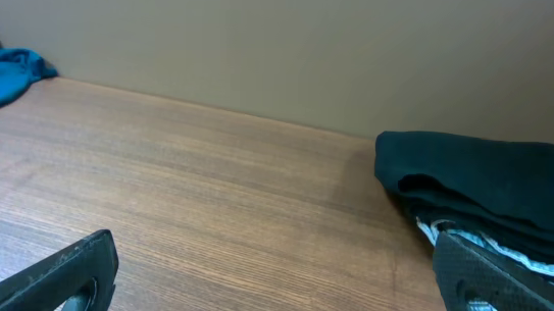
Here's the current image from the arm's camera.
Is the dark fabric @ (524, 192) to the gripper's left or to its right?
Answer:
right
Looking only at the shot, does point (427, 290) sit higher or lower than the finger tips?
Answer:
lower
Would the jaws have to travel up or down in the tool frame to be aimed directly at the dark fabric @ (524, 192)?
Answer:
down
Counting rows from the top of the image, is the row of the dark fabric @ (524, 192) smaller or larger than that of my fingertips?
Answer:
smaller
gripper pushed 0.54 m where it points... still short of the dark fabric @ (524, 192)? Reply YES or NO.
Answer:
NO
